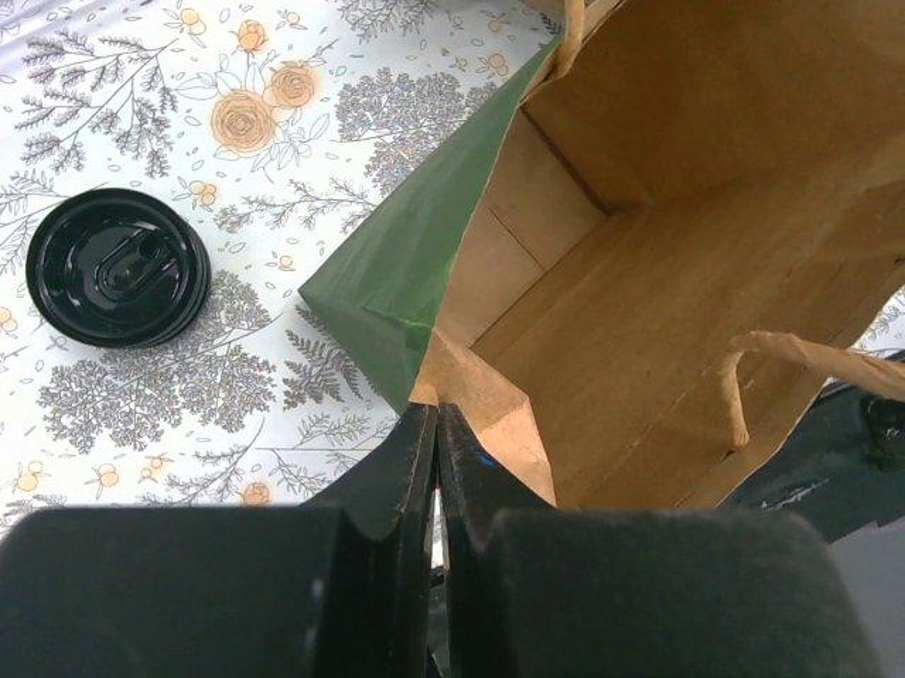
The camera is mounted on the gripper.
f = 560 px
Prompt: Along the approach vector, what's the offset from the TCP to the bag located at (x=696, y=191)? Reply in plain English.
Response: The bag located at (x=696, y=191) is 179 millimetres ahead.

Prompt: How far laterally do the gripper fingers have to travel to be aligned with the black lid located at (x=118, y=269)? Reply in plain English.
Response: Something like 188 millimetres left.

Prompt: how far forward must the claw go to be level with the black lid located at (x=118, y=269)
Reply in plain English.
Response: Approx. 156 millimetres.

Prompt: how much do we shift the wrist sideways to center the fingers on the bag located at (x=696, y=191)
Reply in plain English.
Response: It comes to 141 millimetres right.

